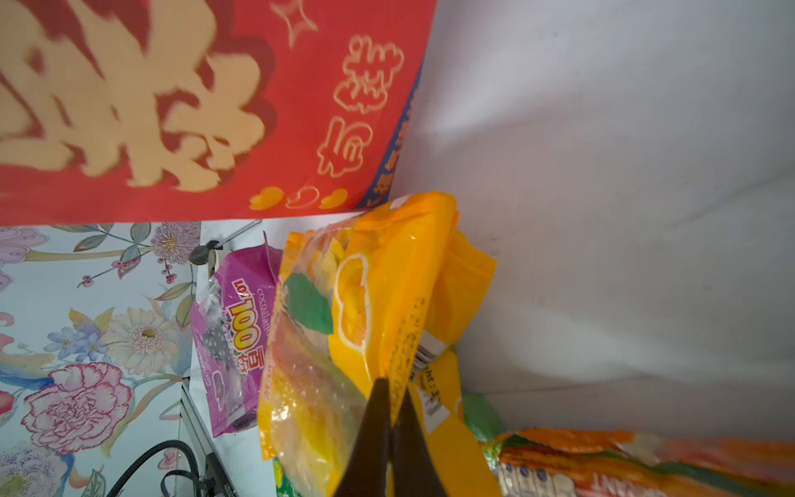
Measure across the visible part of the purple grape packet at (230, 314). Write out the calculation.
Physical span ≈ 18.2 cm
Opposite edges: (212, 434), (241, 249)
Span in pixels = √((241 − 212)² + (434 − 249)²) = 187 px
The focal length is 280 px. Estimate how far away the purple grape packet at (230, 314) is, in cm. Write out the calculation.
Depth = focal length × physical span ÷ span in pixels = 280 × 18.2 ÷ 187 = 27.3 cm
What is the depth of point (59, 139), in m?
0.081
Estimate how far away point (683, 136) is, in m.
0.106
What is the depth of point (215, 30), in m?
0.079
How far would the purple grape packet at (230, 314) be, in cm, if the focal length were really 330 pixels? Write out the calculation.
Depth = focal length × physical span ÷ span in pixels = 330 × 18.2 ÷ 187 = 32.1 cm
